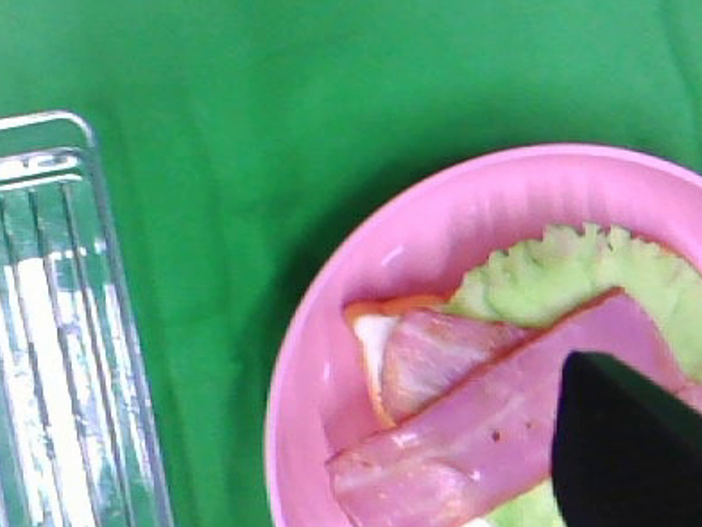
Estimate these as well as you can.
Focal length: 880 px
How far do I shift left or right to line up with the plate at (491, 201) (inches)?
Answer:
Right: 3.4 inches
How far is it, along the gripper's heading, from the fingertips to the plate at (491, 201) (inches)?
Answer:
Around 7.8 inches
